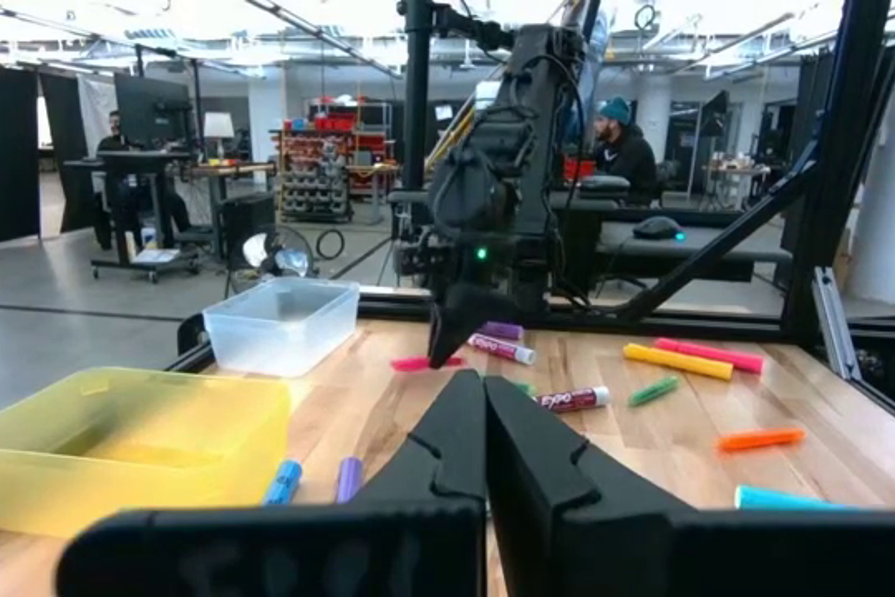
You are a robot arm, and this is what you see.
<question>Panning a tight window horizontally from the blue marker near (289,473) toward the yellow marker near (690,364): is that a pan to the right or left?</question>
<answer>Right.</answer>
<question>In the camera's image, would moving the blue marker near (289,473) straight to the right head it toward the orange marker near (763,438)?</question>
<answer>Yes.</answer>
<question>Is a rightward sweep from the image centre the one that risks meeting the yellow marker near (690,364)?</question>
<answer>Yes.</answer>
